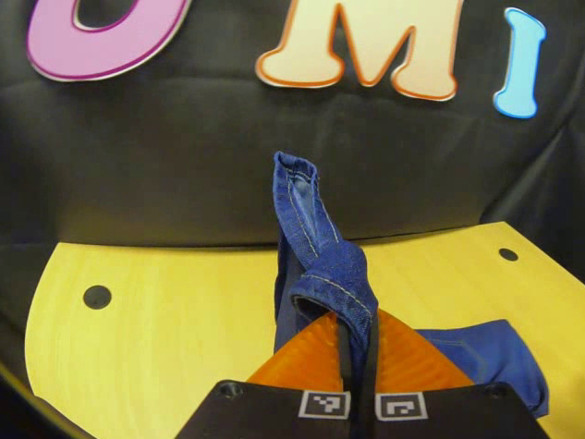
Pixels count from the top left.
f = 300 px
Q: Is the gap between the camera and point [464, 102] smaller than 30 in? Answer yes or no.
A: yes
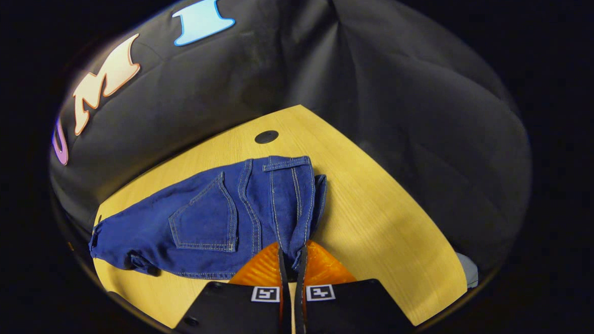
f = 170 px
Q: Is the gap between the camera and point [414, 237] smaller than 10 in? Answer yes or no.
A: yes
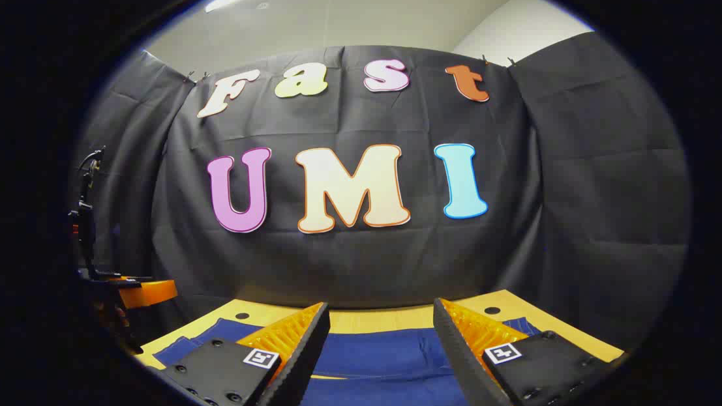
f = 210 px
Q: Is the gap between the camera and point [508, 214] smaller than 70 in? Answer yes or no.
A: yes
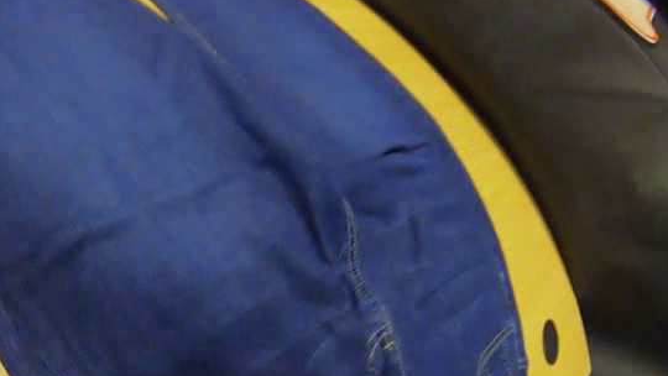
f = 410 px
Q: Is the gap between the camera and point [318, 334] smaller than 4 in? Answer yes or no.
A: no
